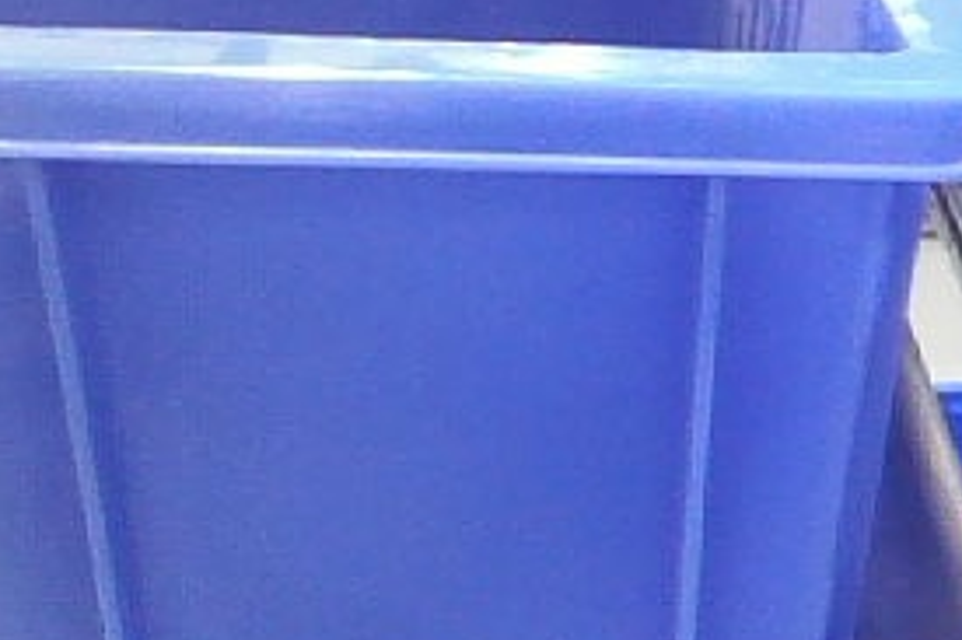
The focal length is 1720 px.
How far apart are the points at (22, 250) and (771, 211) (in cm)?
11.7
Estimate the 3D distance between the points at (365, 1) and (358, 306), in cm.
32.7
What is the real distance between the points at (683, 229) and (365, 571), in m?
0.09
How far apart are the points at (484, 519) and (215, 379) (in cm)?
5.3
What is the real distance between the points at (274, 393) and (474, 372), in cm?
3.3
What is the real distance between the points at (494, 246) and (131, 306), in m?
0.06
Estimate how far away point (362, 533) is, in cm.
30.4
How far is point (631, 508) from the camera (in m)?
0.31
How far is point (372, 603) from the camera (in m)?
0.31
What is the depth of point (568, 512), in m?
0.31
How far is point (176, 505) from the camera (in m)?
0.30
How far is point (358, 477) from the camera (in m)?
0.30
